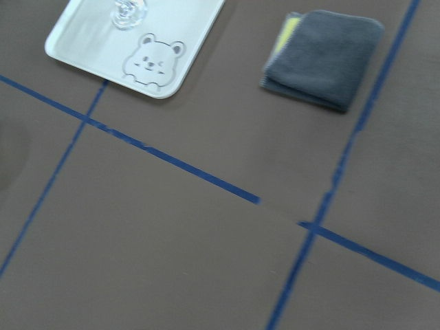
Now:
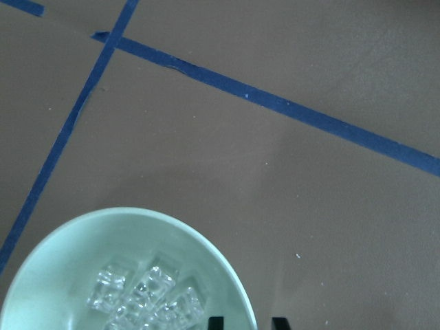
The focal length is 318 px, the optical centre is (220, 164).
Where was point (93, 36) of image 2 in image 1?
[297, 223]
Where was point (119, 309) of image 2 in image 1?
out of view
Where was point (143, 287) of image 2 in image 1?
out of view
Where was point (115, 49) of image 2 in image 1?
[315, 234]
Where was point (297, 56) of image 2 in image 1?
out of view
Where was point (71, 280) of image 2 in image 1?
out of view
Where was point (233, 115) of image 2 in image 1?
[410, 293]
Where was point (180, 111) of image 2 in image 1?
[370, 285]
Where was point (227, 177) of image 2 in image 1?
out of view
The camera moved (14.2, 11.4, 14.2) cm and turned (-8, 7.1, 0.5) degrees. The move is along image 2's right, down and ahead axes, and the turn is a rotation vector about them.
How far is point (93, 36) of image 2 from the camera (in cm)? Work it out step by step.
Match in image 1: (297, 223)
Lens distortion: small
Without the rotation = (297, 223) rotated by (8, -7.1, -0.5) degrees = (256, 177)
Parallax in x = 256 - 93 = 163 px
Pixels from centre = 256 - 220 = 36 px
Depth = (focal length × move right - pixels from centre × move ahead) / parallax = (318 × 14.2 - 36 × 14.2) / 163 = (4515.6 - 511.2) / 163 = 4004.4 / 163 = 24.6 cm
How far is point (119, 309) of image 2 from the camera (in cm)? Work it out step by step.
Match in image 1: out of view, so can't triangulate
Depth by eye ≈ 19.8 cm
